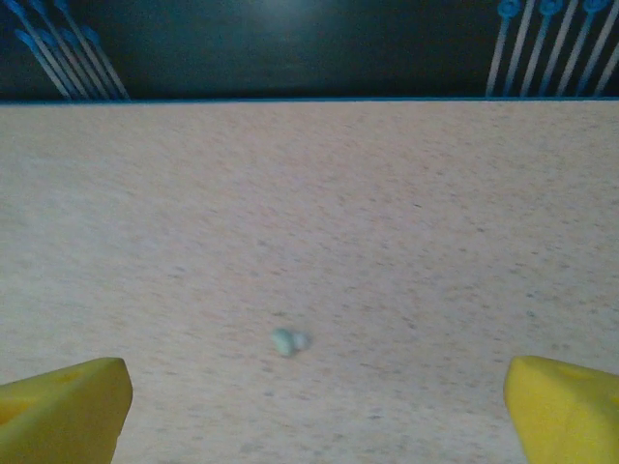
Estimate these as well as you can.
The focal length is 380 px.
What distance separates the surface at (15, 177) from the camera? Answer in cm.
approximately 47.0 cm
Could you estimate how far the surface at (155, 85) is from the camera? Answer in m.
approximately 0.539 m
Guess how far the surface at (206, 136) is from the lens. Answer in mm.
approximately 459 mm
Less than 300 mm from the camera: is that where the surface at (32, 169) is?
no
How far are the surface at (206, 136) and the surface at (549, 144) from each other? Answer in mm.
approximately 373 mm
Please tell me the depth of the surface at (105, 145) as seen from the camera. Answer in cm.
approximately 48.2 cm
